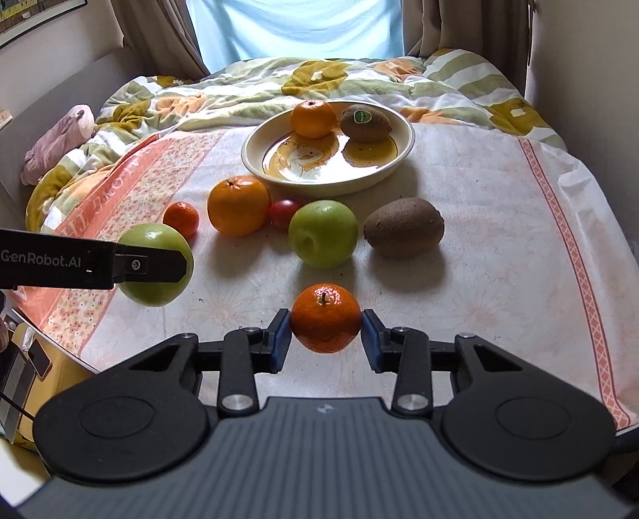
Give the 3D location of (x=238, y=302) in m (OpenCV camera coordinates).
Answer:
(-0.068, 0.046, 0.231)

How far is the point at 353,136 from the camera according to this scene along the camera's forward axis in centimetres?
33.5

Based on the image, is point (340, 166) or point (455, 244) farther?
point (340, 166)

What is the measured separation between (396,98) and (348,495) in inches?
35.46

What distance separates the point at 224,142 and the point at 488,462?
467 millimetres

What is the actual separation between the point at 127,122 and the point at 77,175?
12.29 inches

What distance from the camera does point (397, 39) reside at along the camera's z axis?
1217 millimetres

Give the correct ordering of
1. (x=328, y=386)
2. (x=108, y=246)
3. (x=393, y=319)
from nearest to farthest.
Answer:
(x=108, y=246), (x=328, y=386), (x=393, y=319)

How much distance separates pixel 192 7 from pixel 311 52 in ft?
2.510

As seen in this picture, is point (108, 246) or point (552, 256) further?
point (552, 256)

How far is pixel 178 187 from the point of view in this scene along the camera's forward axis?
0.356 metres

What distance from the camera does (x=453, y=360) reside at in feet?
0.273

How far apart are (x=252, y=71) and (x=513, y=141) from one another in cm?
116.5

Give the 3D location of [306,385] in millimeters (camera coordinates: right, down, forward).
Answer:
(-10, 92, 180)

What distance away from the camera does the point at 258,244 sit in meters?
0.270

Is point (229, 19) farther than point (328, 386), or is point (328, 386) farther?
point (229, 19)

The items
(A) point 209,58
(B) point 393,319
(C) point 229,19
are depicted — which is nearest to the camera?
(B) point 393,319

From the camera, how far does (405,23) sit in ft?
3.348

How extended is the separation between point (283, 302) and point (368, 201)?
0.130 meters

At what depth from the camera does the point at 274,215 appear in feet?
0.858

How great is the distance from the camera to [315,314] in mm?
125

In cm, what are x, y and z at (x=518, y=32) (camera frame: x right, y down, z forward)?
(86.9, -94.4, 84.1)

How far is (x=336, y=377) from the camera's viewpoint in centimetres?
18.1
